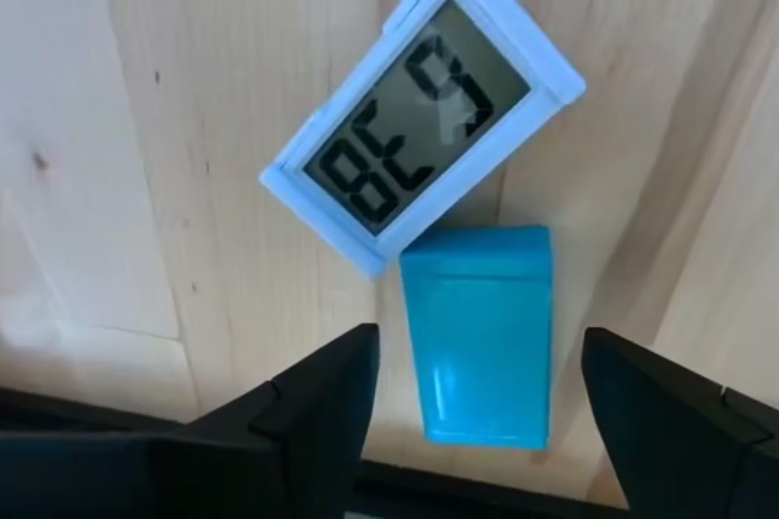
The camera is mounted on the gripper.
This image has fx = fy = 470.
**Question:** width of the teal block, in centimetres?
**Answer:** 3.2 cm

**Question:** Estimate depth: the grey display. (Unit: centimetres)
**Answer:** 9.1 cm

